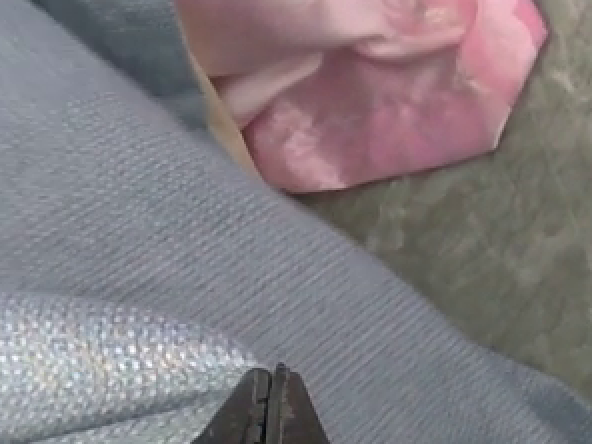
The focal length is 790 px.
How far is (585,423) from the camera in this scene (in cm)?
28.1

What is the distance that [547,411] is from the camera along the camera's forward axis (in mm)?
282

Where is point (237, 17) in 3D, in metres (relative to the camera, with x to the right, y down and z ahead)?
(-0.023, -0.078, 0.310)

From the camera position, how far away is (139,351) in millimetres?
167

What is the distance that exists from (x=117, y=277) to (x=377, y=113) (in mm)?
151

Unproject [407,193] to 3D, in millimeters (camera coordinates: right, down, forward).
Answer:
(47, -12, 332)

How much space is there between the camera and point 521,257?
0.303 metres

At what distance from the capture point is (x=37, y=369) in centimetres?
16.5

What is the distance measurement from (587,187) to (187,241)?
0.155 metres

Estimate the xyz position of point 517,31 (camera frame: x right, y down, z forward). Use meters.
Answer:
(0.080, -0.069, 0.291)

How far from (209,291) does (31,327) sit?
51 mm

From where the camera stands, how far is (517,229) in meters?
0.303

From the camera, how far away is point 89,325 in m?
0.169

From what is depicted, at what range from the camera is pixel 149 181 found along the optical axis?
21.6 centimetres

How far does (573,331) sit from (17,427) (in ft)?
0.680

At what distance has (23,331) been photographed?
0.551ft

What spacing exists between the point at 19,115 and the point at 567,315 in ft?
0.668
